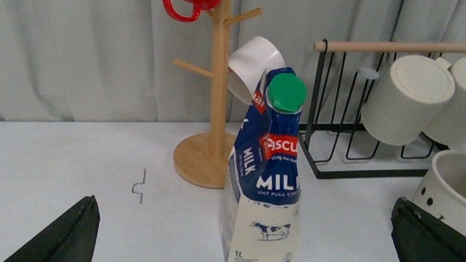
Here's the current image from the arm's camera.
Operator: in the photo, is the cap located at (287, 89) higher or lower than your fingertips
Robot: higher
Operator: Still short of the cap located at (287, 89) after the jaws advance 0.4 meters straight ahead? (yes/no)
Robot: no
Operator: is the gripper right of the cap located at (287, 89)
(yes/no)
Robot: no
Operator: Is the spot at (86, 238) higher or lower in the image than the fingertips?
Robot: lower
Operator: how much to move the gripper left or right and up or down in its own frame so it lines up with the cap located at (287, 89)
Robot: right by 0.055 meters, down by 0.047 meters
